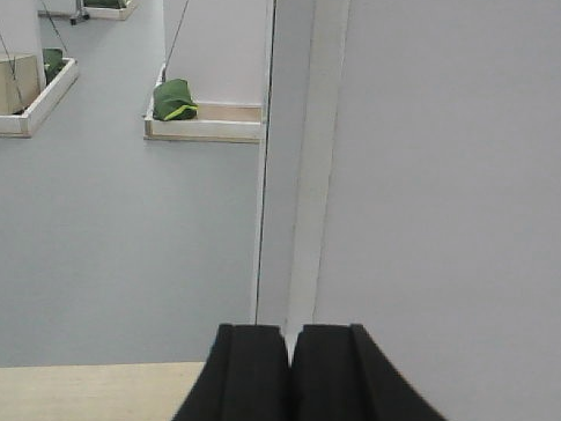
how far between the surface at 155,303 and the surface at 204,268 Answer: 21.8 centimetres.
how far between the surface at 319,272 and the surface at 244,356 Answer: 48.9 centimetres.
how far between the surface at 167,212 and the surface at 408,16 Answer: 167.1 centimetres.
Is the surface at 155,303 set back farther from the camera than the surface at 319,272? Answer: Yes.
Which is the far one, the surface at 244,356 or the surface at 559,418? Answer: The surface at 559,418.
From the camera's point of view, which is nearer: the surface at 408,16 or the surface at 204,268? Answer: The surface at 408,16.
